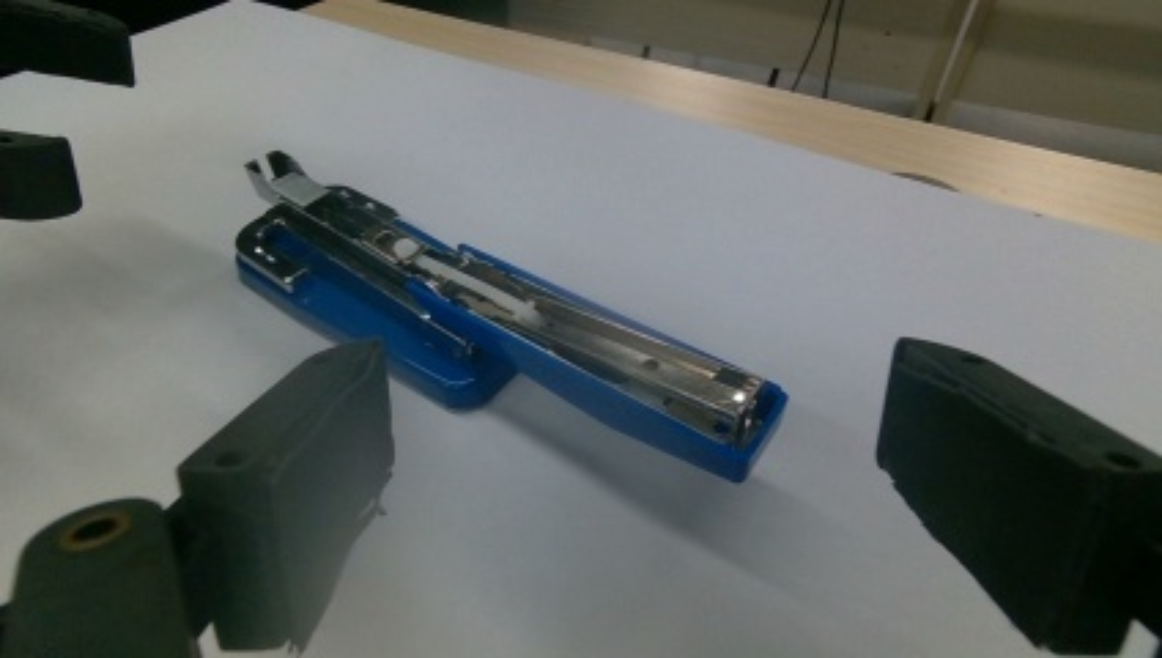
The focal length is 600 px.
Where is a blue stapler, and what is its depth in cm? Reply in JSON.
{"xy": [472, 322], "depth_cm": 17.1}
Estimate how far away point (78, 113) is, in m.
0.358
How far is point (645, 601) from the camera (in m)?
0.144
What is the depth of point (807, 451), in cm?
17.1
